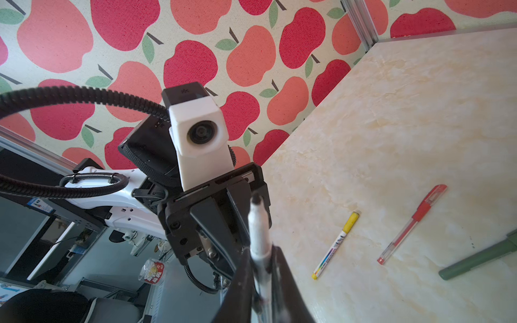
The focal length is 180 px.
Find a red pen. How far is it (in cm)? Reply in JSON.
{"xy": [435, 193], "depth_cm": 28.2}
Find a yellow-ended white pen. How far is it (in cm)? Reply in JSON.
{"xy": [354, 216], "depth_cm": 34.5}
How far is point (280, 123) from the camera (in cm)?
72.5
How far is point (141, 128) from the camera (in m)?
0.16
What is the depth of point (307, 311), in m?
0.06
